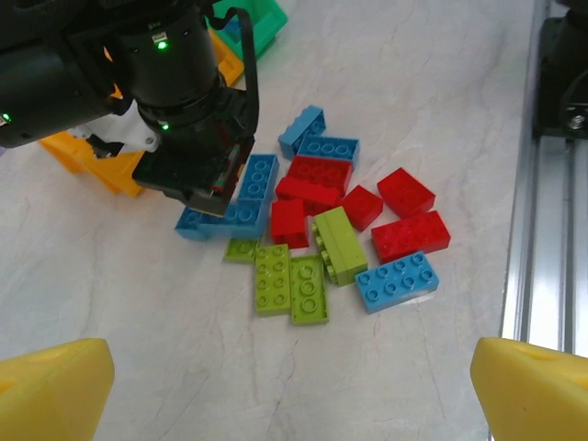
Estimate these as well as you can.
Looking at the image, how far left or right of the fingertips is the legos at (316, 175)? right 29 millimetres
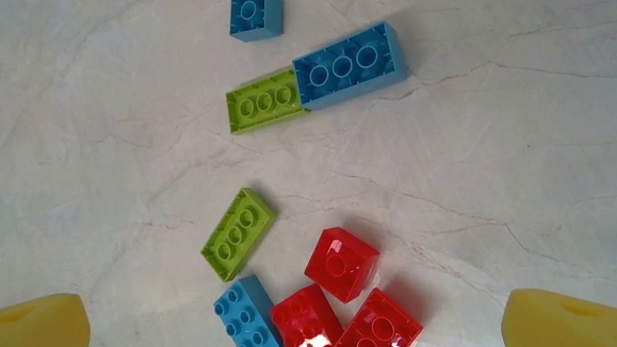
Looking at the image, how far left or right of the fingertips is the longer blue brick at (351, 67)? right 35 millimetres
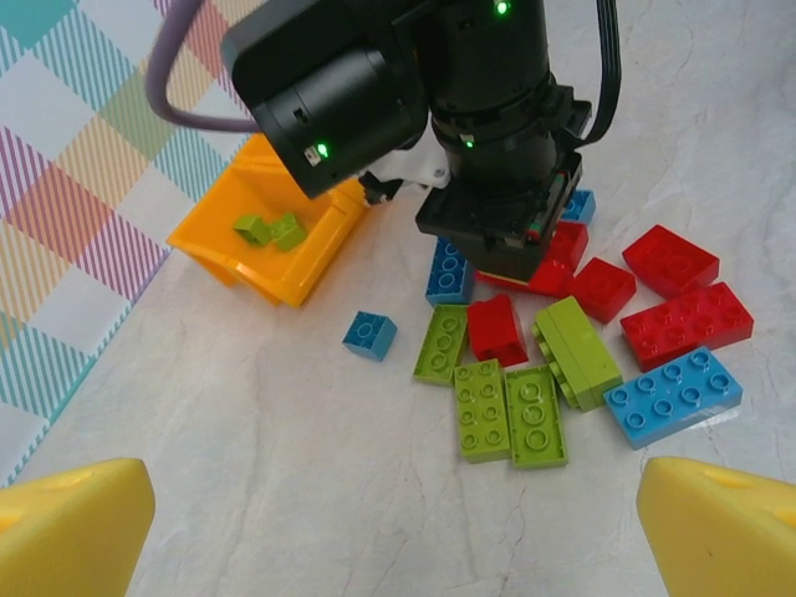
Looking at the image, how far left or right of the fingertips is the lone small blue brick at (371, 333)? left 16 millimetres
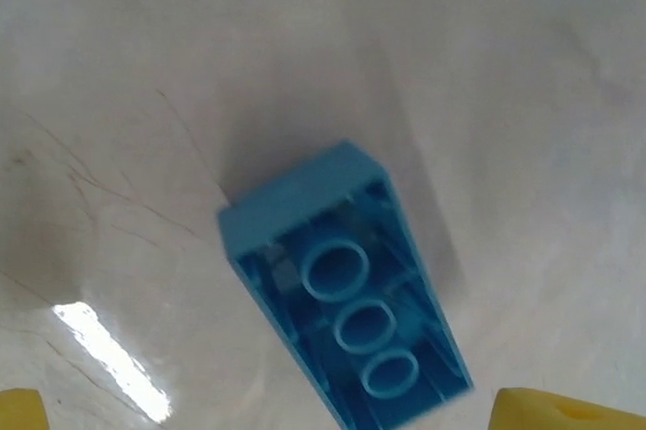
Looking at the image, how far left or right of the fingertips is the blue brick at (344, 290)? right 15 millimetres
